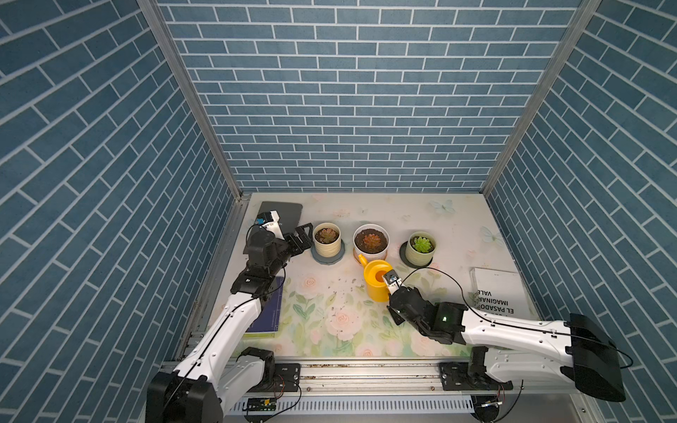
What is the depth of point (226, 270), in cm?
97.9
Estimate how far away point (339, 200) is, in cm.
122.7
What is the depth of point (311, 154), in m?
1.11
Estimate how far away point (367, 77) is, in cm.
86.6
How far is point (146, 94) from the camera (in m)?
0.72
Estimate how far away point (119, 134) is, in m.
0.62
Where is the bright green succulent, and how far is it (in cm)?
(422, 244), 94.7 cm
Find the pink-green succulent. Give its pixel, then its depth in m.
(325, 235), 0.971 m
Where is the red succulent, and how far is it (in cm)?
(372, 240), 93.5 cm
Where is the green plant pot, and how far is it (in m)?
(420, 246), 0.940 m
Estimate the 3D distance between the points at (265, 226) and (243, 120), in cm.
51.5
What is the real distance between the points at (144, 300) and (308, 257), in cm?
50.1
